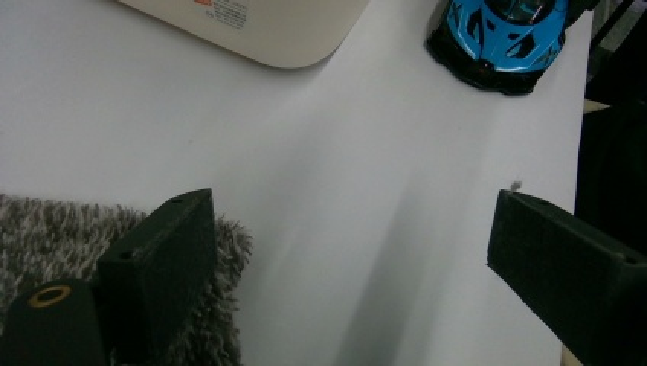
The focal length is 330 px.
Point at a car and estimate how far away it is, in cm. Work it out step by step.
Pixel: (498, 38)
Edge pixels: (426, 47), (562, 47)
Span in the image = 562 - 426 = 136 px
Physical span: about 7.2 cm
Distance = focal length * physical span / span in the image = 330 * 7.2 / 136 = 17.5 cm
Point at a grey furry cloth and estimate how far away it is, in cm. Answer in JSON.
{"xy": [57, 234], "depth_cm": 11.1}
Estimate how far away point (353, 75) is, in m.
0.18
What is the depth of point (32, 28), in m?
0.17
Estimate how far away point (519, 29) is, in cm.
18.0
